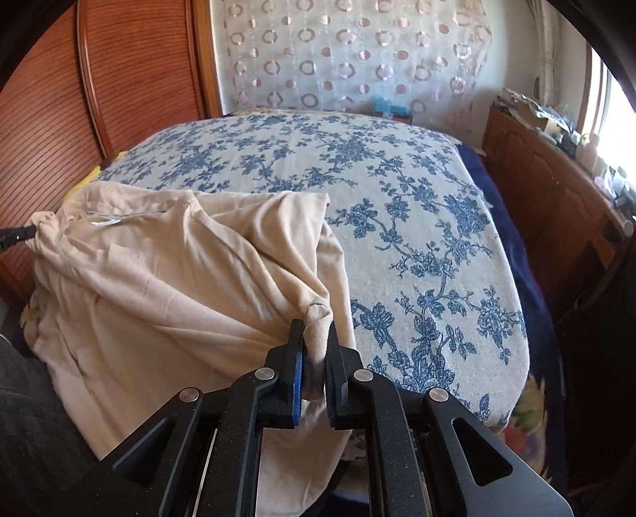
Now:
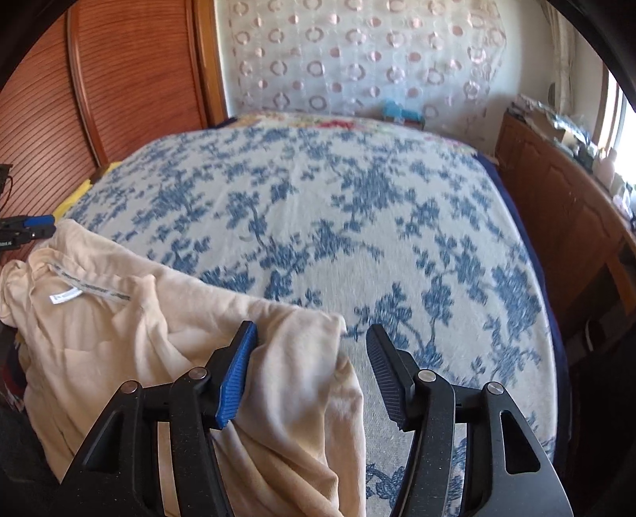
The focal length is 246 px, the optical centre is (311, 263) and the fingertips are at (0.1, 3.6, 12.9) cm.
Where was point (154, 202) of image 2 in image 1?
[178, 166]
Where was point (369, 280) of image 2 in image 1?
[346, 196]
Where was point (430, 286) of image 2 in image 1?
[391, 200]
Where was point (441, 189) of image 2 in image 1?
[407, 151]
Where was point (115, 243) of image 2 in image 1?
[148, 189]
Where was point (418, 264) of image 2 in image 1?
[382, 189]
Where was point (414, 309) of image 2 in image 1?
[379, 212]
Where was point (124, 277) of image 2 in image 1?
[163, 201]
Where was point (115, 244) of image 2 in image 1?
[149, 190]
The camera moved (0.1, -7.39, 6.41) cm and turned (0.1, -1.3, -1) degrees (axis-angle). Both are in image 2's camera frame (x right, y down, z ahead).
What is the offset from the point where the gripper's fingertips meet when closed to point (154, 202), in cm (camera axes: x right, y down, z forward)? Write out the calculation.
In image 1: (178, 166)
Lens distortion: too large to triangulate
Depth by eye ≈ 24.6 cm
Right of the camera ≈ -18.9 cm
Down from the camera ≈ -7.4 cm
From the fingertips = (right, down, depth) - fingertips = (-18.9, -7.4, 24.6) - (0.1, 3.6, 12.9) = (-19.0, -11.0, 11.7) cm
Between the fingers? no
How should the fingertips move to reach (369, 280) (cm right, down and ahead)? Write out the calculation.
In image 1: (346, 196)
Lens distortion: small
Without the rotation = (346, 196) rotated by (-0.1, 1.3, 1) degrees = (353, 197)
Disparity in y = 197 - 280 = -83 px
Pixels from centre = 197 - 263 = -66 px
Depth = (focal length * move down - pixels from centre * move ahead) / disparity = (246 * (-7.39) - (-66) * 6.41) / (-83) = (-1817.94 - (-423.06)) / (-83) = -1394.88 / (-83) = 16.8 cm
Right of the camera = (x - centre x) * depth / focal length = (369 - 311) * 16.8 / 246 = 4.0 cm
Down from the camera = (y - centre y) * depth / focal length = (280 - 263) * 16.8 / 246 = 1.2 cm
From the fingertips = (right, down, depth) - fingertips = (4.0, 1.2, 16.8) - (0.1, 3.6, 12.9) = (3.9, -2.4, 3.9) cm
Between the fingers? no
